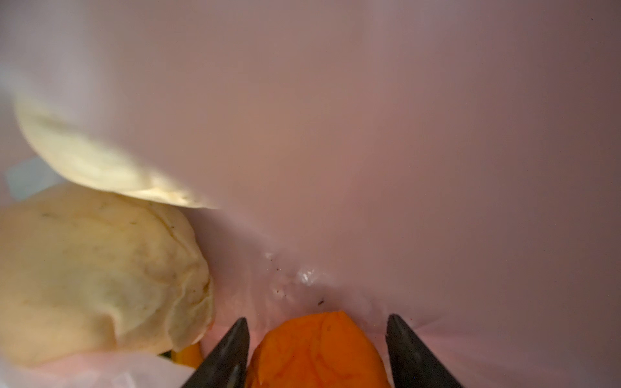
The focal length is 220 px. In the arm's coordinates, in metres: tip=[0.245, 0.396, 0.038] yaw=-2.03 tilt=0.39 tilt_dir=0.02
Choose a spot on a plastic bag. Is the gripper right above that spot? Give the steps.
Plastic bag: pixel (403, 134)
Going straight down, the gripper lands at: (312, 326)
Error right in the picture ≈ 0.037 m
Error up in the picture ≈ 0.079 m
Picture right, in the arm's axes = (cos(yaw), sin(yaw)) = (cos(-2.03), sin(-2.03)) = (-0.443, -0.896)
Picture up, in the arm's axes = (-sin(yaw), cos(yaw)) = (0.896, -0.443)
Move = error right × picture right + error up × picture up = 0.037 × (-0.443, -0.896) + 0.079 × (0.896, -0.443) = (0.054, -0.068) m
Target = tip + move = (0.245, 0.396) + (0.054, -0.068) = (0.299, 0.328) m
Distance to move = √(0.054² + (-0.068)²) = 0.087 m
Lined up (within 0.02 m)? 0.087 ≥ 0.02, so no
